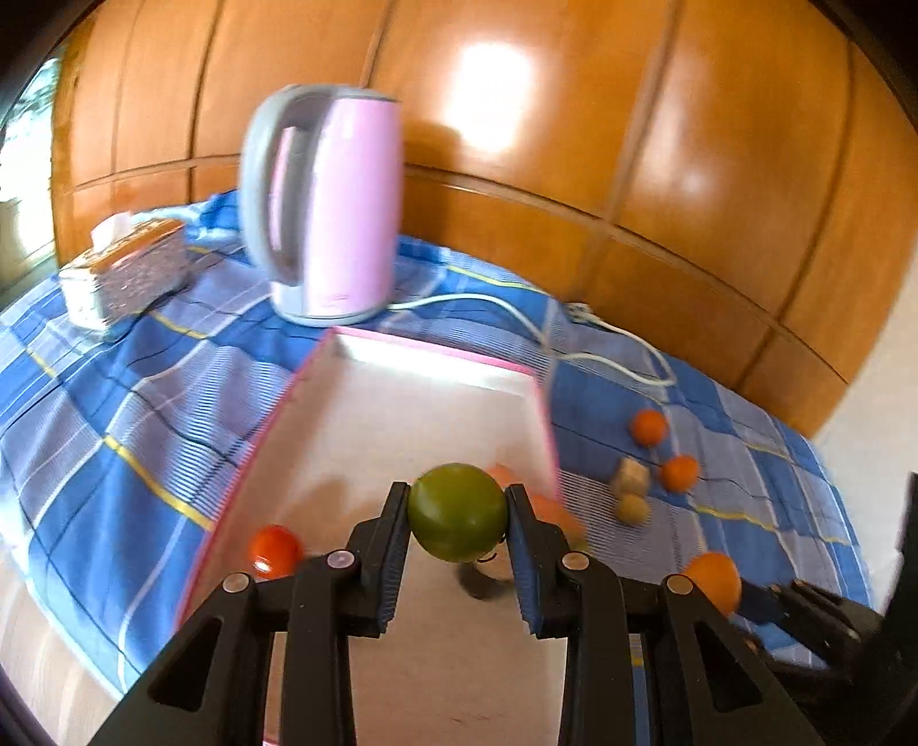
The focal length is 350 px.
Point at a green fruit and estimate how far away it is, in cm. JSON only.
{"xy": [457, 508], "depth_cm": 10.1}
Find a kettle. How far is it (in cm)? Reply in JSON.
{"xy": [320, 169], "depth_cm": 23.7}
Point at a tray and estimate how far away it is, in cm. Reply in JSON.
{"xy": [374, 410], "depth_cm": 26.9}
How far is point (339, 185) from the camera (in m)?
0.25
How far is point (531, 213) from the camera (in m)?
0.44
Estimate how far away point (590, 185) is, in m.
0.40
